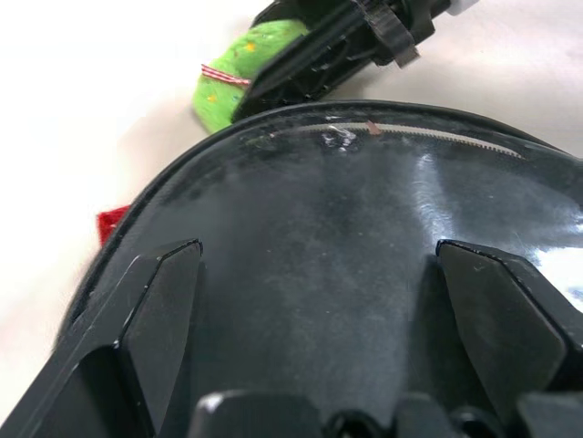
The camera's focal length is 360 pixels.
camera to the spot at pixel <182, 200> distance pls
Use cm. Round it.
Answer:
12cm
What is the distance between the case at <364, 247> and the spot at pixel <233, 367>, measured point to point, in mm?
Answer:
51mm
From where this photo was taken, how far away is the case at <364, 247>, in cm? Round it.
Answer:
11cm
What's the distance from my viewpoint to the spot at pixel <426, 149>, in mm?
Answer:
123mm
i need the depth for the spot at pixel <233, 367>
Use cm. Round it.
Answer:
9cm
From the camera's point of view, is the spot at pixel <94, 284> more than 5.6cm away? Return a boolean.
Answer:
True
